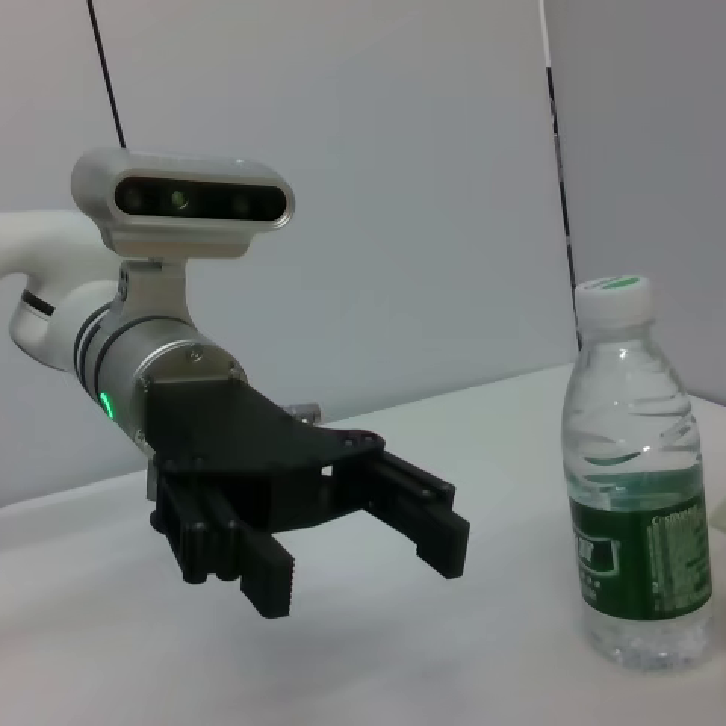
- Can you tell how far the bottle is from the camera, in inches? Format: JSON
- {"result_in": 15.8}
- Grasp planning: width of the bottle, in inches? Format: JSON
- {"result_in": 2.3}
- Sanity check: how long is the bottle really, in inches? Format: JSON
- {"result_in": 7.0}
